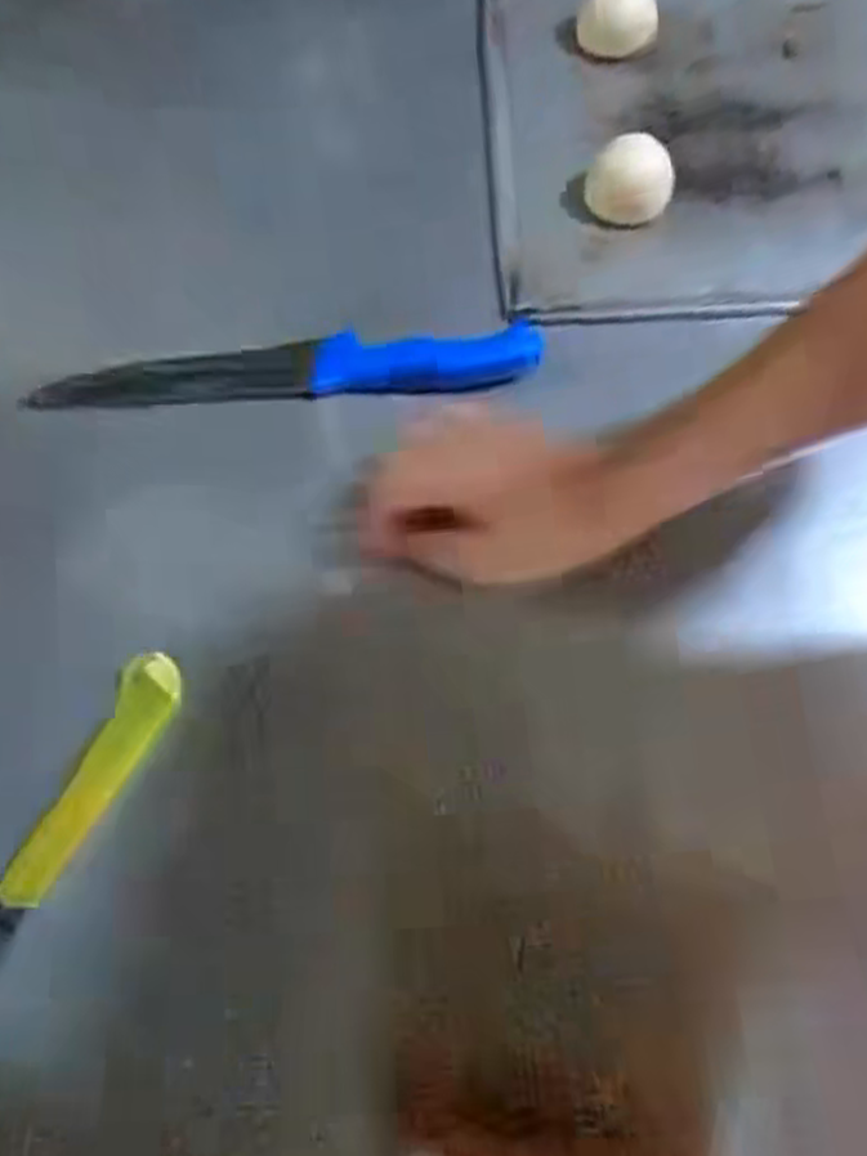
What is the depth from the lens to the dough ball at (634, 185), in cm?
61.8
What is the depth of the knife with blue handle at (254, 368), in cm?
58.5
